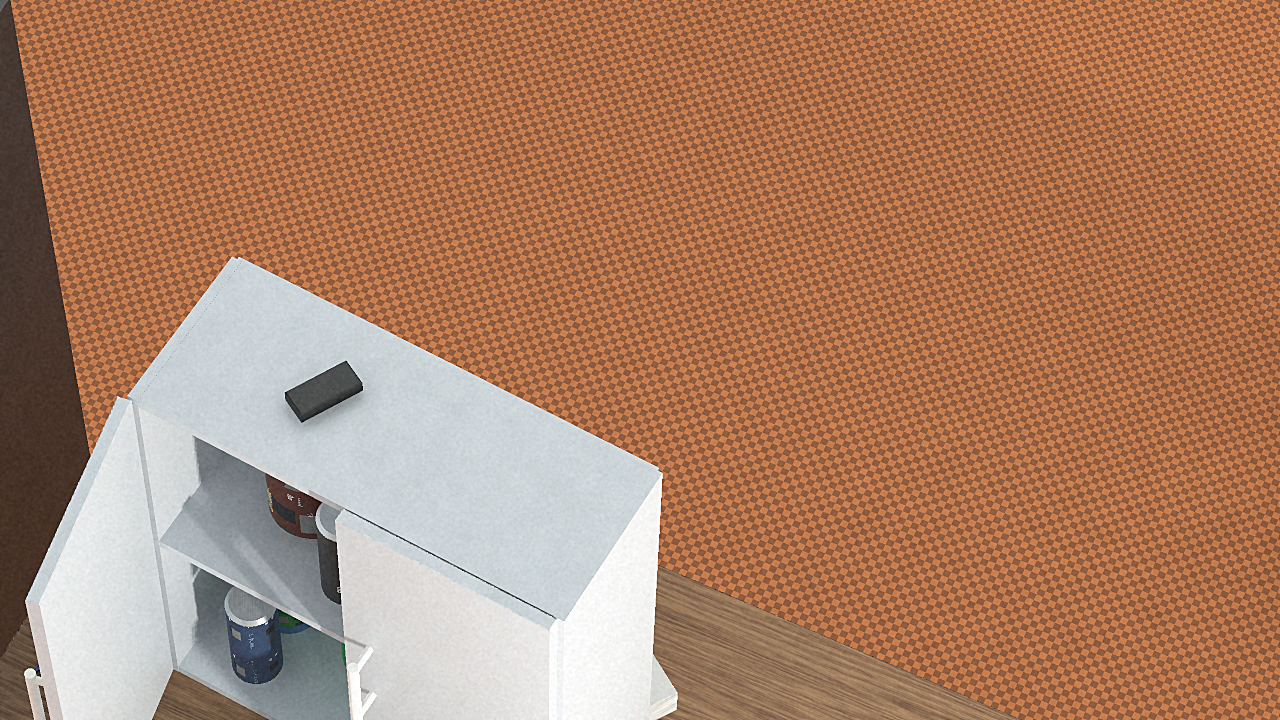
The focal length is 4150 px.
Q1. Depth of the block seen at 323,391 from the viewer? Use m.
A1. 3.84 m.

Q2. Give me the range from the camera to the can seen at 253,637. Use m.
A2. 4.19 m.

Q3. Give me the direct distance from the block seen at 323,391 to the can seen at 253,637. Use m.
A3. 0.45 m.

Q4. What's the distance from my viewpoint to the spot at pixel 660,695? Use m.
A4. 4.26 m.

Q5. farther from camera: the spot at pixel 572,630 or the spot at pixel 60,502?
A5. The spot at pixel 60,502.

